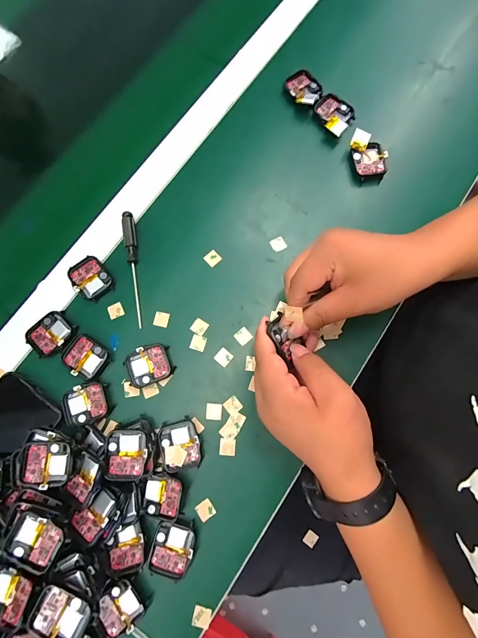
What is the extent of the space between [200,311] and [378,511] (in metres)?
0.234

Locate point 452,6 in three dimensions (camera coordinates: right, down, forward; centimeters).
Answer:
(29.6, -43.2, 41.5)

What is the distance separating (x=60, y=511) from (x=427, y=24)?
0.727 meters

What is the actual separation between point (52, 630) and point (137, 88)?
1.732 ft

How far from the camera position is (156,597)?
272 millimetres

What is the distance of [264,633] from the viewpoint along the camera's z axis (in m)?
0.829

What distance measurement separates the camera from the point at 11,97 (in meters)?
0.792

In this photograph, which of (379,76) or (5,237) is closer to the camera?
(5,237)

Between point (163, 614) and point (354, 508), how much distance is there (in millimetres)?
199

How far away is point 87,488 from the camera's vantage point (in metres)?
0.262

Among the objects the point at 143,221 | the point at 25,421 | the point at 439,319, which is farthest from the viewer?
the point at 25,421

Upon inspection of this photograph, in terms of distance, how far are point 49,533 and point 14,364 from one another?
6.46 inches

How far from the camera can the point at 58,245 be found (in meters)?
0.371

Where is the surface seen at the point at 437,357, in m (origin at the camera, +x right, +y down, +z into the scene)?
(0.184, 0.036, 0.279)

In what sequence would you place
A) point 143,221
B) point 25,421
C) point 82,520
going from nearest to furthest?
point 82,520, point 143,221, point 25,421

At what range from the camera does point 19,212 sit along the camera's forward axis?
35.0 centimetres

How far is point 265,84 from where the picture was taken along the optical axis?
1.303 feet

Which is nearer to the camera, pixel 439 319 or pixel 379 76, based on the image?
pixel 439 319

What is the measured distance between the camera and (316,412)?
22.8cm

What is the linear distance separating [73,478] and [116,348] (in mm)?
123

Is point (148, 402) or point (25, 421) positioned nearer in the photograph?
point (148, 402)

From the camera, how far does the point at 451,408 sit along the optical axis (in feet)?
0.811

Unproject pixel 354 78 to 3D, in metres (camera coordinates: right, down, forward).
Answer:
(0.165, -0.345, 0.432)
